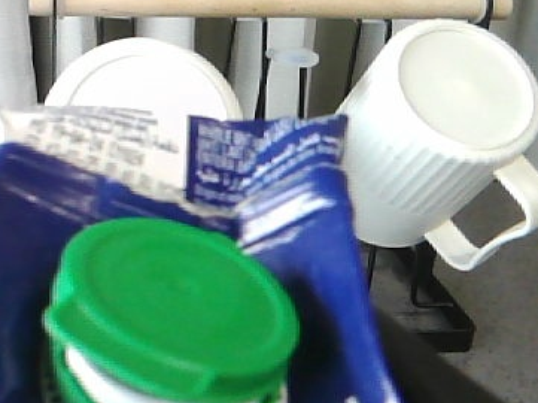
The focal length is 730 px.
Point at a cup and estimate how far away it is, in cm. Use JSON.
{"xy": [444, 108], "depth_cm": 32.3}
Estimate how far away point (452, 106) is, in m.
0.324
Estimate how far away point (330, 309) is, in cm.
9.8
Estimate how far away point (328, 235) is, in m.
0.106
